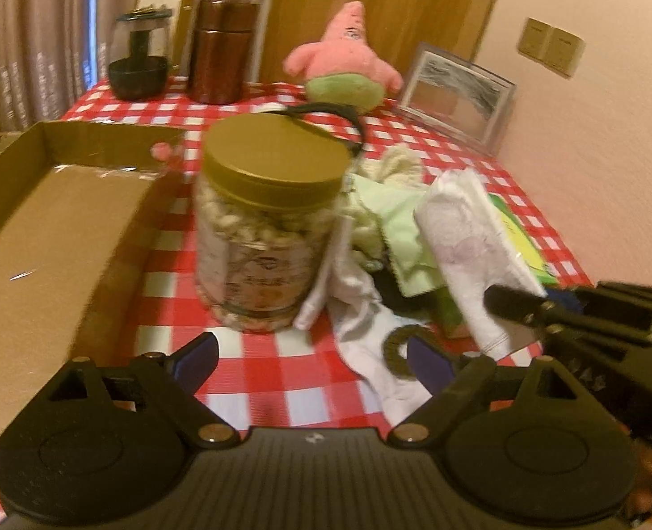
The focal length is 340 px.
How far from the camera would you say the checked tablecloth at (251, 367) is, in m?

0.229 m

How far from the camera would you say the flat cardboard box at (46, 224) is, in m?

0.251 m

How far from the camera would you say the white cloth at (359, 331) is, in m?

0.259 m

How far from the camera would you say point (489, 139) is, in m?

0.589 m

